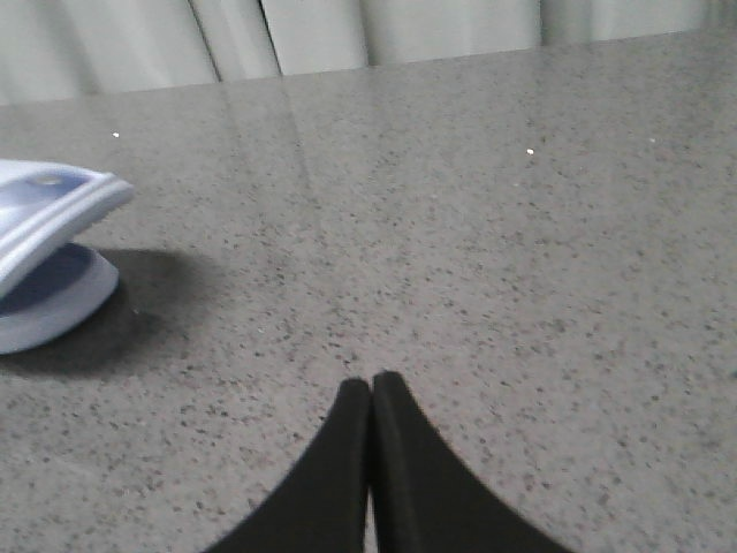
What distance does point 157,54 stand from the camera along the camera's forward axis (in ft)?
2.04

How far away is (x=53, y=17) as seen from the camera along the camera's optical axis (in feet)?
2.05

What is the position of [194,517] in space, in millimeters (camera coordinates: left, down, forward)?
(63, 89, 201)

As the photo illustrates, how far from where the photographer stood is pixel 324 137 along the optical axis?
450 mm

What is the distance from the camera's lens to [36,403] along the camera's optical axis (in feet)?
0.86

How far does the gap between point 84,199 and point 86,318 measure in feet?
0.31

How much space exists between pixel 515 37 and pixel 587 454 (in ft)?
1.43

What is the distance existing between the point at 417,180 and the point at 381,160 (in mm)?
42

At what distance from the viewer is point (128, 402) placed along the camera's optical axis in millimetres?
254

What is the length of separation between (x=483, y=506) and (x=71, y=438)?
0.748 feet

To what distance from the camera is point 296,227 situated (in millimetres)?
348

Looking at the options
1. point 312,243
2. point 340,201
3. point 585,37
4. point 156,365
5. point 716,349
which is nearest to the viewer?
point 716,349

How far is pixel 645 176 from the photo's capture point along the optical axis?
0.32 m

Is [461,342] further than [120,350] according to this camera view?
No

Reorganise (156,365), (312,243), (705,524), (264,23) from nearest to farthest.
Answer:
(705,524), (156,365), (312,243), (264,23)

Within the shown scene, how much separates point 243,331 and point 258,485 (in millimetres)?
89

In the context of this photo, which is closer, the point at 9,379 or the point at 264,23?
the point at 9,379

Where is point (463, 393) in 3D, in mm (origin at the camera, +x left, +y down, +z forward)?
(-36, 51, 224)

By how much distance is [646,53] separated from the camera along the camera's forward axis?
466mm

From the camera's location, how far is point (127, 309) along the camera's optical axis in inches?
12.24

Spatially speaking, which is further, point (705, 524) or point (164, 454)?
point (164, 454)

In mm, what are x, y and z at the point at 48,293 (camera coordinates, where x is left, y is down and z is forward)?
(164, 14, 288)

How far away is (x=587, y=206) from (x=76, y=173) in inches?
10.41
